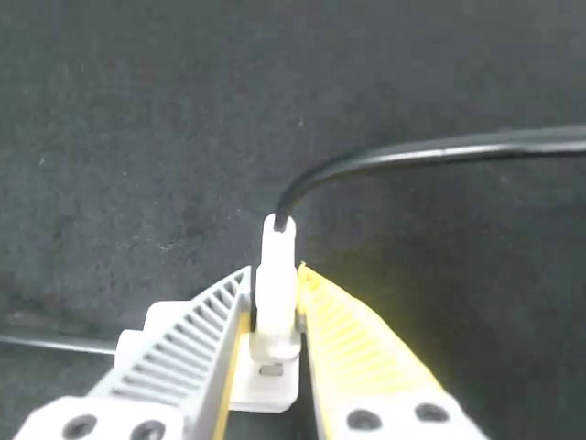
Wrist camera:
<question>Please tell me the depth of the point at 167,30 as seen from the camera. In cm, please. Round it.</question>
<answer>19</answer>
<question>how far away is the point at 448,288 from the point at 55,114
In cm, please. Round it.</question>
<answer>17</answer>
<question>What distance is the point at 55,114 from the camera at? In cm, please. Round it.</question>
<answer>17</answer>
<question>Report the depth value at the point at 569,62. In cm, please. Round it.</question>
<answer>21</answer>
